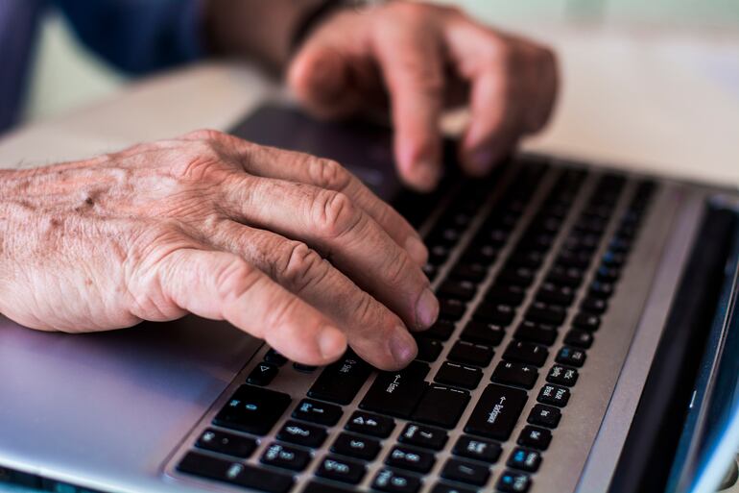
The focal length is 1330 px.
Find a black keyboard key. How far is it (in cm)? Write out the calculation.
Location: (252, 409)
Opposite edges: (213, 420), (290, 401)
Size in the image = √((290 − 213)² + (420 − 401)²) = 79 px
Physical size ≈ 2.4 cm
Distance = focal length × physical size / size in the image = 1330 × 2.4 / 79 = 40.4 cm
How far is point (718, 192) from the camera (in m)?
0.59
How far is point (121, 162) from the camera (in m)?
0.48
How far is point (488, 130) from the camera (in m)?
0.60
